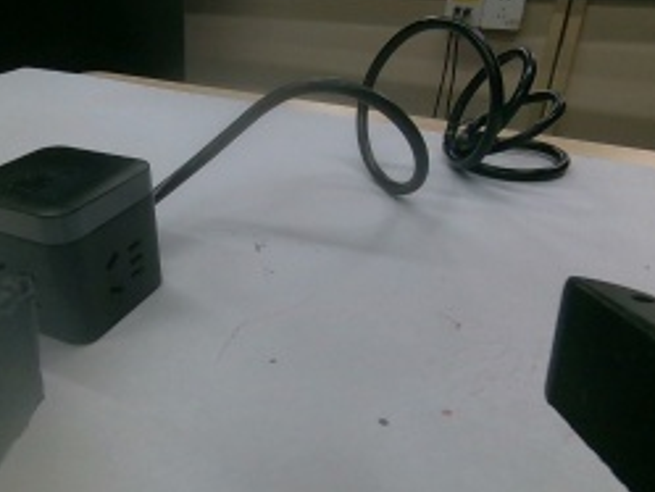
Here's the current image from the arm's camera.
> Distance of the black cube-shaped power socket from the lens? Answer in cm.
18.6
> camera to the wall socket distance pls
Answer in cm.
140.3
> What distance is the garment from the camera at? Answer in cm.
Not in this picture.
